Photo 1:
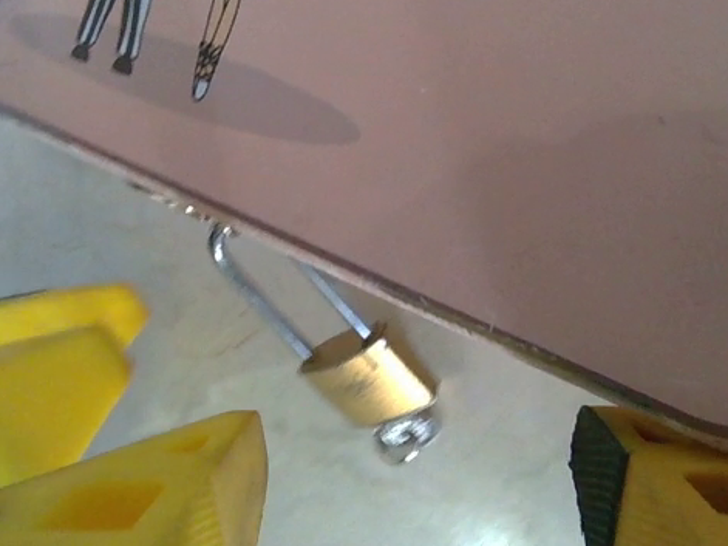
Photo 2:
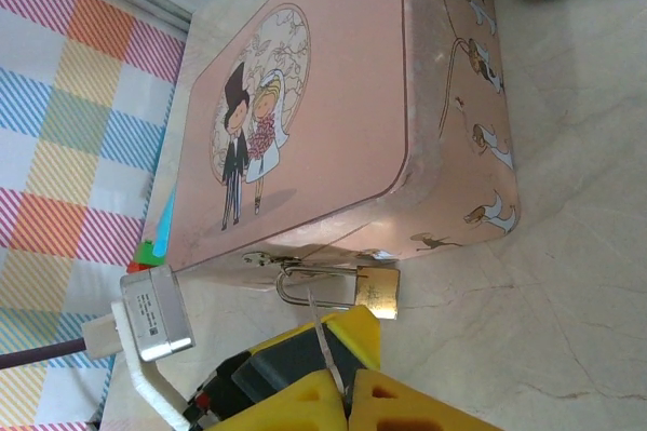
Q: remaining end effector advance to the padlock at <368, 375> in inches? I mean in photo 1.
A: About 3.1in
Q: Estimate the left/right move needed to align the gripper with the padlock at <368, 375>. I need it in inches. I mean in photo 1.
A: Left by 0.6in
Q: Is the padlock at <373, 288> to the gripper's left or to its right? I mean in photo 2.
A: Right
